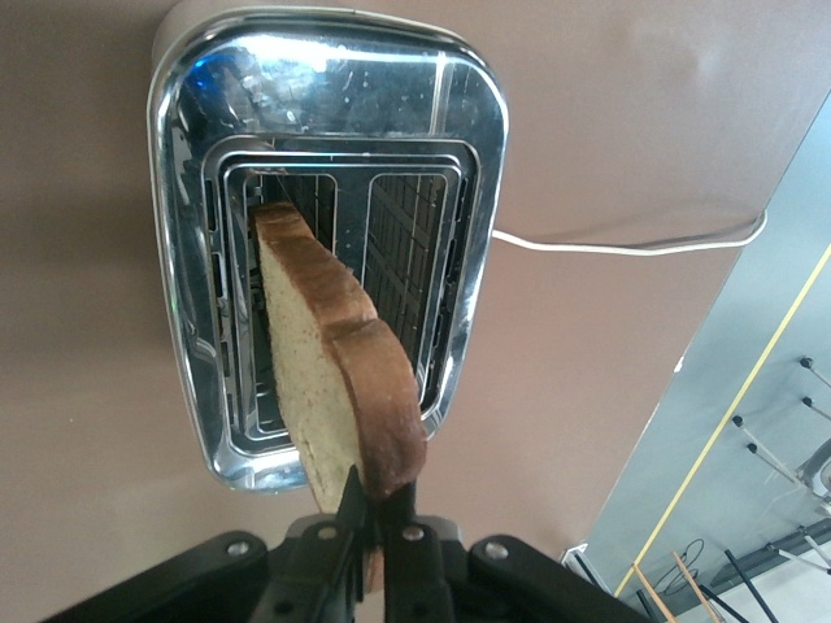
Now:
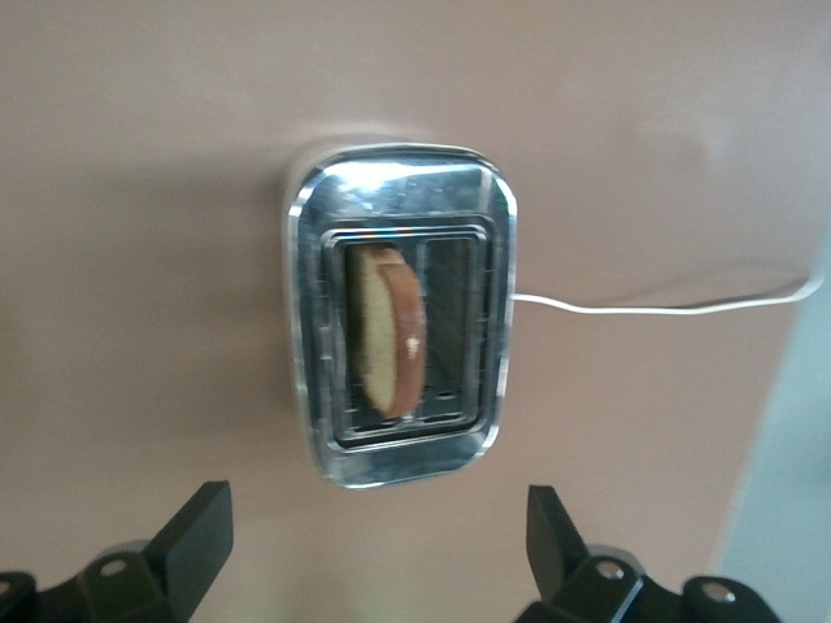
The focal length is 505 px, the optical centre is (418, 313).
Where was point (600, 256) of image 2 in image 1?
[563, 184]
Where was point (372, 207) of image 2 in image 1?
[294, 116]
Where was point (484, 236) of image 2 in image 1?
[461, 173]
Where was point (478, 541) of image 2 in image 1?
hidden
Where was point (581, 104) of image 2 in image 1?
out of view
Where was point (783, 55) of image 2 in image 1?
out of view
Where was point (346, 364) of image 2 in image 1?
[252, 346]
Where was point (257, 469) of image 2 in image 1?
[139, 429]
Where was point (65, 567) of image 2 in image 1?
out of view
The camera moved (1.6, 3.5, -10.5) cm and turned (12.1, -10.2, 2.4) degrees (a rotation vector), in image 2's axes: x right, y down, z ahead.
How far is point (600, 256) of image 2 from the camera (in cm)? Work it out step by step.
Same point in image 1: (563, 184)
Lens distortion: small
Without the rotation = (563, 184) rotated by (-12.1, 10.2, -2.4) degrees = (656, 281)
Shift in x = 656 - 600 = 56 px
Pixels from centre = 656 - 418 = 238 px
Depth = (focal length · move right - pixels from centre · move ahead) / shift = (505 · 1.6 - 238 · (-10.5)) / 56 = (808 - (-2499)) / 56 = 3307 / 56 = 59.1 cm
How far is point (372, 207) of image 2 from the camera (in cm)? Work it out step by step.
Same point in image 1: (294, 116)
Lens distortion: small
Without the rotation = (294, 116) rotated by (-12.1, 10.2, -2.4) degrees = (385, 238)
Shift in y = 238 - 207 = 31 px
Pixels from centre = 238 - 313 = -75 px
Depth = (focal length · move down - pixels from centre · move ahead) / shift = (505 · 3.5 - (-75) · (-10.5)) / 31 = (1767.5 - 787.5) / 31 = 980 / 31 = 31.6 cm
